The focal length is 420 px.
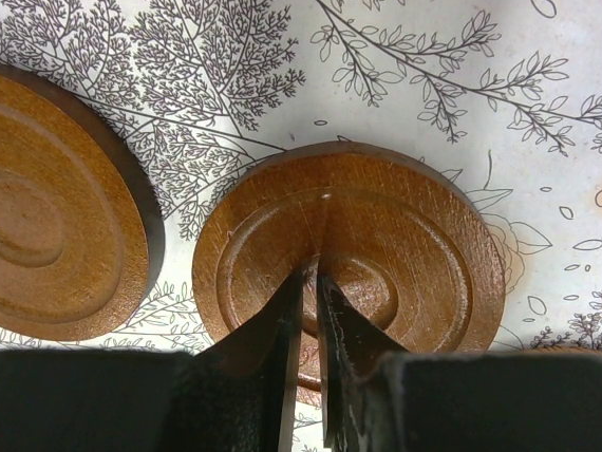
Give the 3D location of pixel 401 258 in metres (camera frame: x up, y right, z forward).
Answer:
(-0.011, 0.033, 0.134)

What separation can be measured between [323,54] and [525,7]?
0.054 m

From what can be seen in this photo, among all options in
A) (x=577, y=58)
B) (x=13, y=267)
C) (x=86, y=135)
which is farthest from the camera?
(x=13, y=267)

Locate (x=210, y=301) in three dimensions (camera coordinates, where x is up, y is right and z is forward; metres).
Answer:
(-0.028, -0.033, 0.153)

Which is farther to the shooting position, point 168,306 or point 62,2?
point 168,306

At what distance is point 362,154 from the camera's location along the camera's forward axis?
12.2 centimetres

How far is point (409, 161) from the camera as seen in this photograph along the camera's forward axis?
12.5 cm

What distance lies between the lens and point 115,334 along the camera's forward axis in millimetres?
186

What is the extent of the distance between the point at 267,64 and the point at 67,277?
11.2 cm

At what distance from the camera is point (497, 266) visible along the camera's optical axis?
128 mm

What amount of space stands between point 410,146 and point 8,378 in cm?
11.6

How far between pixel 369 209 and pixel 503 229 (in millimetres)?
46

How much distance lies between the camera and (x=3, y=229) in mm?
160

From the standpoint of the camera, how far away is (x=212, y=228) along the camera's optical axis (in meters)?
0.140

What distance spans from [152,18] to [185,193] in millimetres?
56

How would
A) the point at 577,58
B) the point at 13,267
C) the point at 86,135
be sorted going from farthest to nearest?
the point at 13,267, the point at 86,135, the point at 577,58

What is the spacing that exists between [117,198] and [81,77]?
40mm

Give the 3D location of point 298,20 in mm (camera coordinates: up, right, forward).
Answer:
(58, -1, 116)

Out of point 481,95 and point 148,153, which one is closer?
point 481,95

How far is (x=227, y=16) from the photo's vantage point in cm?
11.9

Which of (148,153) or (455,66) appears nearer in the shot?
(455,66)

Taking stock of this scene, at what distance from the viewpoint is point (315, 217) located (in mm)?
133

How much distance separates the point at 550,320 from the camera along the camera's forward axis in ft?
0.482
